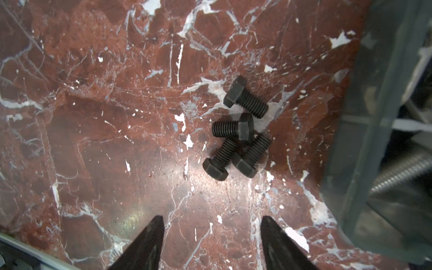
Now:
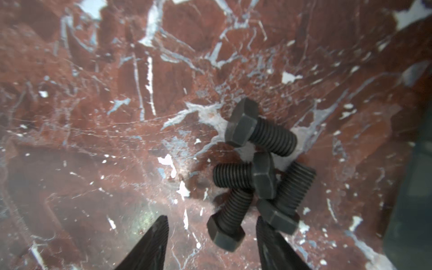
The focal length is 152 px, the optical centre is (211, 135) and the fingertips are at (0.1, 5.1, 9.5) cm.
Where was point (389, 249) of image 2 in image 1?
[325, 196]
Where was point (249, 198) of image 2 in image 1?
[234, 145]
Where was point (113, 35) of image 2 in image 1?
[160, 27]
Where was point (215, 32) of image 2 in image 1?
[227, 35]
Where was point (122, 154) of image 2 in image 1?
[148, 110]
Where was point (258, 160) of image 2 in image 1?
[243, 117]
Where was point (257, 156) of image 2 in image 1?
[242, 116]
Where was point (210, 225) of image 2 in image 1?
[205, 162]
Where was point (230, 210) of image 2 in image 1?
[221, 152]
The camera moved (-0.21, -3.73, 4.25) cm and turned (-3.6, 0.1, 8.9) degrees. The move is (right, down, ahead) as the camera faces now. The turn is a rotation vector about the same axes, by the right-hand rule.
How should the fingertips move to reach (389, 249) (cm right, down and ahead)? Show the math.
Same point in image 1: (325, 196)
Lens distortion: small
With the camera's turn undone = (325, 196) rotated by (3.6, -0.1, -8.9) degrees = (330, 167)
Shift in y = 167 - 249 = -82 px
Pixels from centre = 167 - 135 = 32 px
Depth = (focal length × move down - pixels from centre × move ahead) / shift = (152 × (-3.73) - 32 × 4.25) / (-82) = (-566.96 - 136) / (-82) = -702.96 / (-82) = 8.6 cm
Right of the camera ≈ 10.1 cm
Down from the camera ≈ 6.0 cm
Offset = (right, down, depth) - fingertips = (10.1, 6.0, 8.6) - (0.1, 5.1, 9.5) = (10.0, 0.9, -0.9) cm
Would the fingertips close on that exact spot? no
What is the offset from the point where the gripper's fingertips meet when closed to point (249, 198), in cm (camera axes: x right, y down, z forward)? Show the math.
Same point in image 1: (234, 145)
Lens distortion: small
With the camera's turn undone = (234, 145) rotated by (3.6, -0.1, -8.9) degrees = (234, 132)
Shift in y = 132 - 198 = -66 px
Pixels from centre = 132 - 135 = -3 px
Depth = (focal length × move down - pixels from centre × move ahead) / shift = (152 × (-3.73) - (-3) × 4.25) / (-66) = (-566.96 - (-12.75)) / (-66) = -554.21 / (-66) = 8.4 cm
Right of the camera ≈ 2.1 cm
Down from the camera ≈ 3.2 cm
Offset = (right, down, depth) - fingertips = (2.1, 3.2, 8.4) - (0.1, 5.1, 9.5) = (2.0, -1.9, -1.1) cm
Would the fingertips close on that exact spot? no
